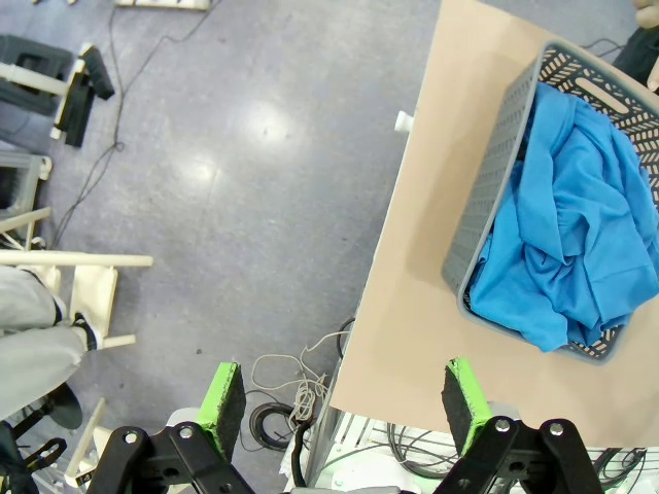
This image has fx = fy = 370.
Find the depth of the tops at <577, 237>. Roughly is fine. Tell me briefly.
About 30 cm from the camera.
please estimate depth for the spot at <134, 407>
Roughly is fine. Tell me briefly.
149 cm.
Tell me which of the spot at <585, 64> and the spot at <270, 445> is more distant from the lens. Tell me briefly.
The spot at <270, 445>.
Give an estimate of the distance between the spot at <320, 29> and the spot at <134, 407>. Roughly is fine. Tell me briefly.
Close to 182 cm.
